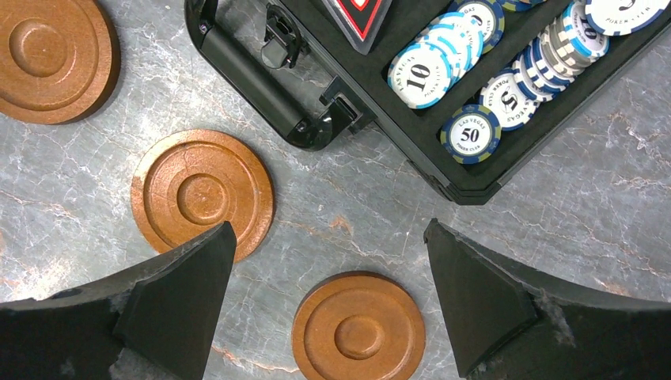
| distance from camera to pixel (213,264) | 12 centimetres |
| pixel (338,97) distance to camera | 22 centimetres |
| pixel (278,329) depth (from camera) | 29 centimetres |
| pixel (389,248) distance to camera | 28 centimetres |
| Euclidean pixel (389,248)–pixel (369,169) | 7 centimetres |
| depth of pixel (369,169) | 27 centimetres |
| lens-to-pixel (294,183) distance | 27 centimetres |
